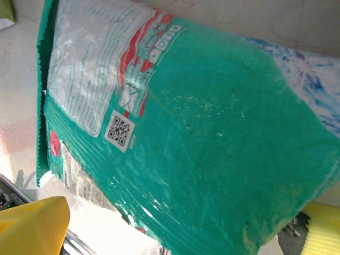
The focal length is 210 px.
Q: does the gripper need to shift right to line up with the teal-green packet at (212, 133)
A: yes
